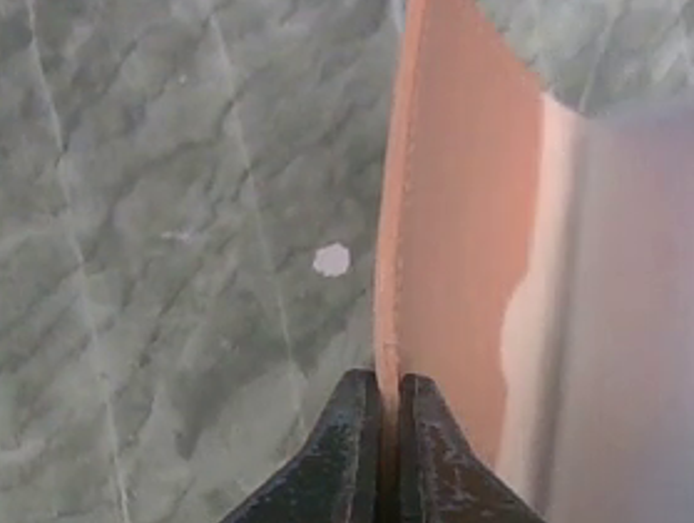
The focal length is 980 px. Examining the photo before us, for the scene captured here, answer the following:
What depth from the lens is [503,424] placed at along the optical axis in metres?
0.161

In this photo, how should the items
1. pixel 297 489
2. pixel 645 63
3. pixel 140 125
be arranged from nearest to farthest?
1. pixel 297 489
2. pixel 140 125
3. pixel 645 63

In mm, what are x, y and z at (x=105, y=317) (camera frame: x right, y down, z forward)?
(-43, 10, 179)

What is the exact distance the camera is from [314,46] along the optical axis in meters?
0.202

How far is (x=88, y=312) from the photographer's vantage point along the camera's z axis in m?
0.178

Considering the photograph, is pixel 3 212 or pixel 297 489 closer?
pixel 297 489

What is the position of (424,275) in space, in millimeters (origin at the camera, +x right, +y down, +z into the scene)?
(12, 2, 153)

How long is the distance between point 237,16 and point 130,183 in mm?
41

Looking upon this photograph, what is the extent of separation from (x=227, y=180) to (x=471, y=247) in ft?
0.183

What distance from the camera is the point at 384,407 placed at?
0.139m

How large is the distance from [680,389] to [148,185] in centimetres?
10.3

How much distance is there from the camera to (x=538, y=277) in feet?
0.542

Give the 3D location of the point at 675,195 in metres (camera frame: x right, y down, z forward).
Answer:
(0.057, -0.011, 0.165)

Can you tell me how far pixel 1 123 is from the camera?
17.9cm

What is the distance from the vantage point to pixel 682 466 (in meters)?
0.161

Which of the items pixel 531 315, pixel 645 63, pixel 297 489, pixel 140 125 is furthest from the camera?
pixel 645 63

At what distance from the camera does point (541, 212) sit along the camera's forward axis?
0.166 meters

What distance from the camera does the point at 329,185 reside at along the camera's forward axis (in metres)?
0.198

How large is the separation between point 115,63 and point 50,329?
2.05 inches

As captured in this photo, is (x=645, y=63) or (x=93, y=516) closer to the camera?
(x=93, y=516)

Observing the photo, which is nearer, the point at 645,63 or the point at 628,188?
the point at 628,188

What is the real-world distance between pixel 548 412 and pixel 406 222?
0.141 ft

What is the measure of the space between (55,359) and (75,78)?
0.053 metres
